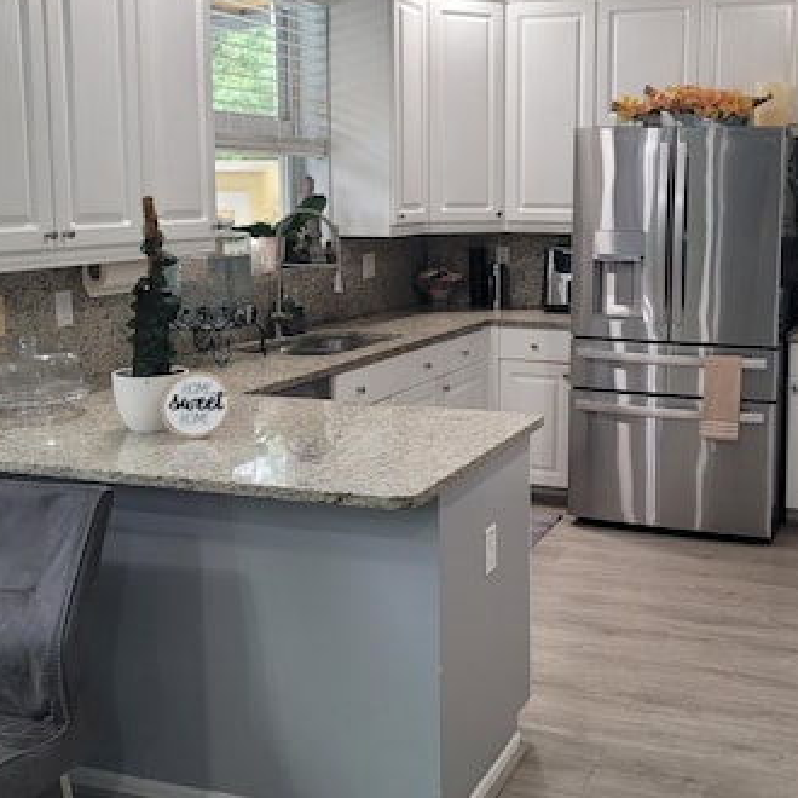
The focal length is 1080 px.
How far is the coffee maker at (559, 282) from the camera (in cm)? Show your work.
Edge pixels: (559, 244), (556, 311)
Physical span ~ 34.0 cm
Span in pixels = sqrt((559 - 556)**2 + (311 - 244)**2) = 67 px
Distance from the camera = focal length * physical span / span in pixels = 1080 * 34.0 / 67 = 548.1 cm
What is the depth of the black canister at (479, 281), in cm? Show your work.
Edge pixels: (481, 245), (481, 309)
Physical span ~ 33.8 cm
Span in pixels = 309 - 245 = 64 px
Distance from the camera = focal length * physical span / span in pixels = 1080 * 33.8 / 64 = 570.4 cm
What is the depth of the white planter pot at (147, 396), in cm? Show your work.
Edge pixels: (111, 375), (184, 375)
Physical span ~ 18.1 cm
Span in pixels = 184 - 111 = 73 px
Distance from the camera = focal length * physical span / span in pixels = 1080 * 18.1 / 73 = 267.8 cm
